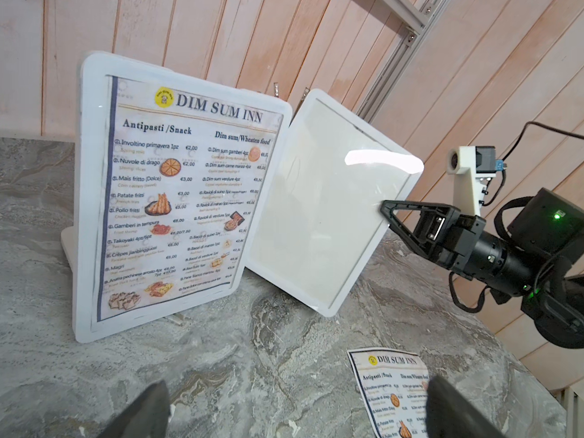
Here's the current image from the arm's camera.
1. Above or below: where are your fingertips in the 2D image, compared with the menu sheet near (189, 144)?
below
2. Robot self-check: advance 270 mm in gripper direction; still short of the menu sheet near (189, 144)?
nope
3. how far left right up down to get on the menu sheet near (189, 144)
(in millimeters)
left: 83; up: 33
